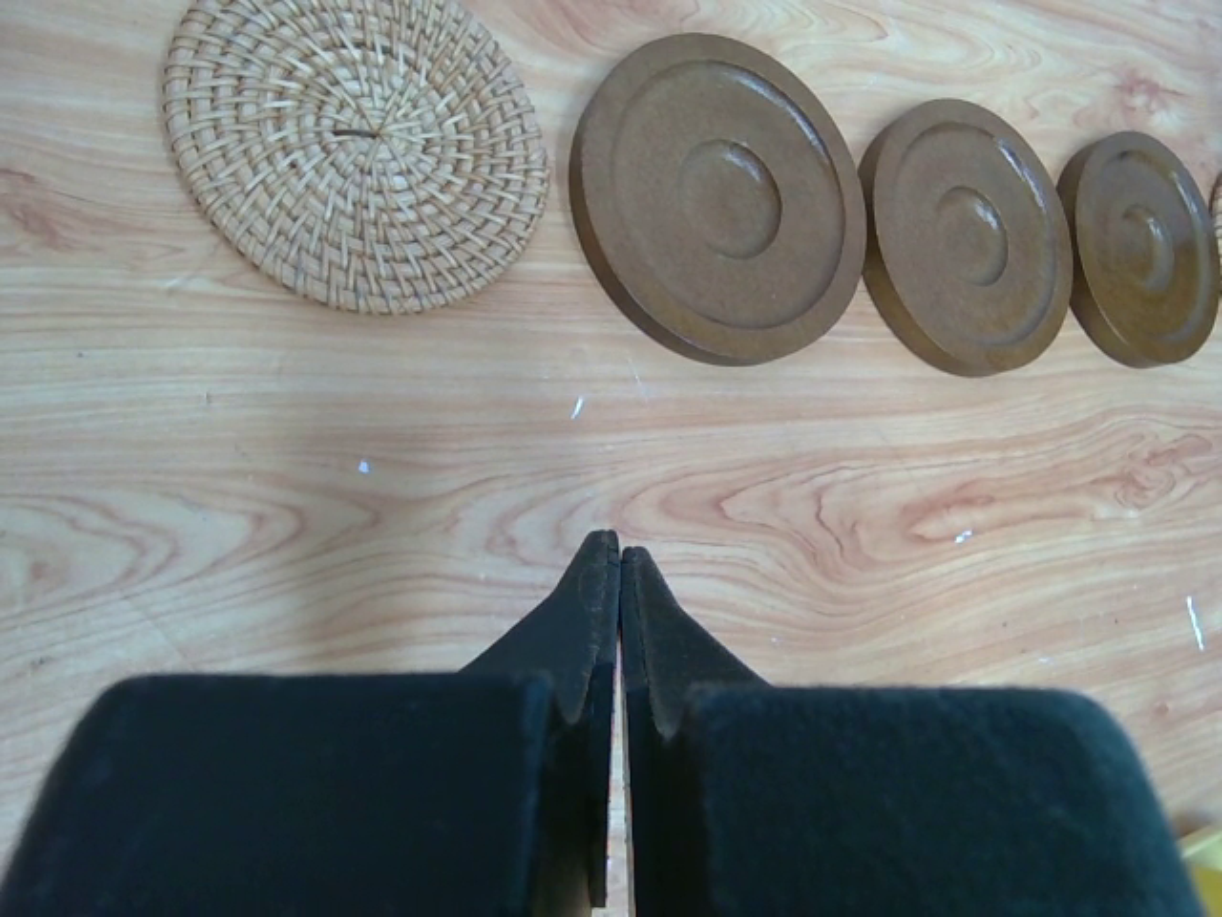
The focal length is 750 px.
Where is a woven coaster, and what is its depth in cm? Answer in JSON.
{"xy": [358, 144], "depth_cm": 20.1}
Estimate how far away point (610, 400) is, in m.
0.230
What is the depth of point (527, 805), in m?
0.039
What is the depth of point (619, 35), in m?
0.243
